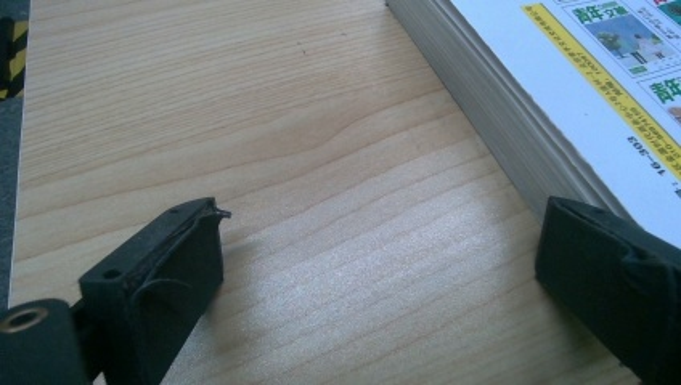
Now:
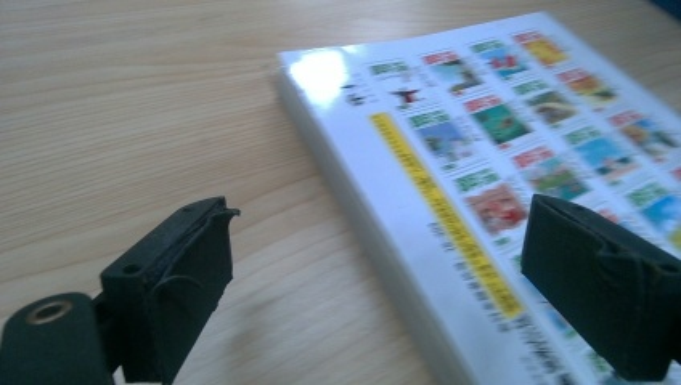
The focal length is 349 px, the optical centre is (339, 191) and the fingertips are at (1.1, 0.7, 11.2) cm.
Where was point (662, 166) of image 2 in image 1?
out of view
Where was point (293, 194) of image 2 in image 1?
[416, 111]
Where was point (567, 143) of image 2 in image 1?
out of view
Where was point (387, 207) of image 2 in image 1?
[566, 114]
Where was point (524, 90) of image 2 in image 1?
out of view
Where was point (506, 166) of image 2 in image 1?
out of view
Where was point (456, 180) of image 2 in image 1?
[651, 86]
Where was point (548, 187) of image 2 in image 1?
out of view
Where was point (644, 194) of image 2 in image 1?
out of view
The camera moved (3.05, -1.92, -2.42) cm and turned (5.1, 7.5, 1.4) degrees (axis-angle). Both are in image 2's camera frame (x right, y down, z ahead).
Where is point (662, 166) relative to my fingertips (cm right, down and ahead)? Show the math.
In image 1: out of view, so can't triangulate
Estimated depth ≈ 16.0 cm
Right of the camera ≈ 15.0 cm
Down from the camera ≈ -1.2 cm
From the fingertips = (right, down, depth) − fingertips = (15.0, -1.2, 16.0) − (1.1, 0.7, 11.2) = (13.9, -1.9, 4.8) cm
Would closing now pinch that exact spot? no
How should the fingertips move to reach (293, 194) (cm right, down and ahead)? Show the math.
In image 1: (416, 111)
Lens distortion: small
Corrected for the turn = (416, 111) rotated by (-5.1, -7.5, -1.4) degrees = (367, 143)
Disparity in x = 367 − 293 = 74 px
Pixels from centre = 367 − 339 = 28 px
Depth = (focal length × move right − pixels from centre × move ahead) ÷ disparity = (349 × 3.05 − 28 × (-2.42)) ÷ 74 = (1064.45 − (-67.76)) ÷ 74 = 1132.21 ÷ 74 = 15.3 cm
Right of the camera = (x − centre x) × depth ÷ focal length = (293 − 339) × 15.3 ÷ 349 = -2.0 cm
Down from the camera = (y − centre y) × depth ÷ focal length = (194 − 191) × 15.3 ÷ 349 = 0.1 cm
From the fingertips = (right, down, depth) − fingertips = (-2.0, 0.1, 15.3) − (1.1, 0.7, 11.2) = (-3.1, -0.6, 4.1) cm
Would closing now pinch that exact spot? no
